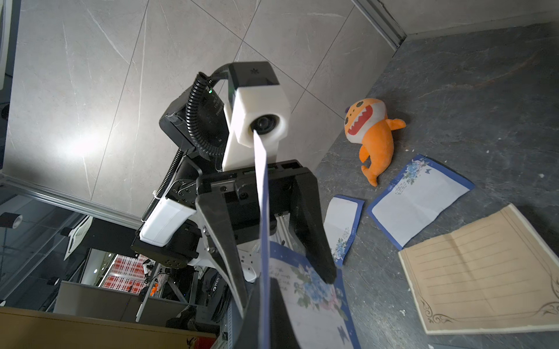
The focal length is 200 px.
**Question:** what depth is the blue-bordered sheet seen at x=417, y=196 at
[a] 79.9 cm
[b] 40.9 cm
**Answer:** [b] 40.9 cm

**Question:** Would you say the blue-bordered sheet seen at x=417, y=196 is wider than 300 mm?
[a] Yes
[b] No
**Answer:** [b] No

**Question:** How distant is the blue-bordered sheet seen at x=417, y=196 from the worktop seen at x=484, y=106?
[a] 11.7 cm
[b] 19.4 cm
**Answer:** [b] 19.4 cm

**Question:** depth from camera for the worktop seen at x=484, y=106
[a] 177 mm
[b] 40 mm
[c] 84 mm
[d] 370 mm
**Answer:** [d] 370 mm

